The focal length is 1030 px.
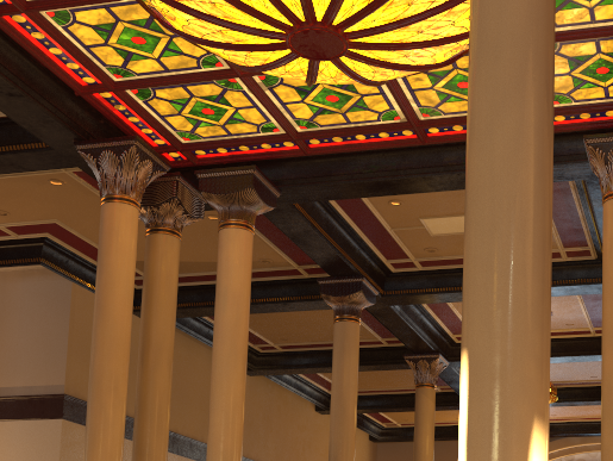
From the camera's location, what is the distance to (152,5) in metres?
8.73

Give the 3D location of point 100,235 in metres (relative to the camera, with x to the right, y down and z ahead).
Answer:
(-1.96, 0.09, 10.67)

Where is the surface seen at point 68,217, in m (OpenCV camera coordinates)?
(-2.87, -0.09, 13.67)

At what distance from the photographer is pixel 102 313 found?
10325 millimetres

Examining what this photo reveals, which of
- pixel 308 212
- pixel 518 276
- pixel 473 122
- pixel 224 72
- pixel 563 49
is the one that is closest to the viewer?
pixel 518 276

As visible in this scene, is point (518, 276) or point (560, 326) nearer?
point (518, 276)

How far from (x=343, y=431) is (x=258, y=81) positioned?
5.24 meters

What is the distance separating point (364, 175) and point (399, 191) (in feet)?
1.42

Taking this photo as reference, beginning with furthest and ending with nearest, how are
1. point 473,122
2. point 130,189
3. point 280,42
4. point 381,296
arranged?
point 381,296, point 130,189, point 280,42, point 473,122

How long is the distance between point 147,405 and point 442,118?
406 cm

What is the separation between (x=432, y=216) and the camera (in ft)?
42.1

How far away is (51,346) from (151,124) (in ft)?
16.4

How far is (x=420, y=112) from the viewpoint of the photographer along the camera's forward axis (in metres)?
10.4

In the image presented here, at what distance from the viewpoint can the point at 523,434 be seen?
12.2ft

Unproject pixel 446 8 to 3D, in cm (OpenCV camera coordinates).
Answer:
(100, -156, 800)

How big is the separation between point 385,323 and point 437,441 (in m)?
11.0

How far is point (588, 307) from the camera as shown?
15.8m

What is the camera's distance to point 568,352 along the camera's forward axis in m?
17.4

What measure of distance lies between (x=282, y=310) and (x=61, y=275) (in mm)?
3072

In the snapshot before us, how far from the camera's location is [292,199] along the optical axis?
38.8ft

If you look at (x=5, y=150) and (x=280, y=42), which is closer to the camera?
(x=280, y=42)

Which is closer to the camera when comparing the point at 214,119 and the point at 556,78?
the point at 556,78

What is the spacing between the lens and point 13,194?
1312 cm
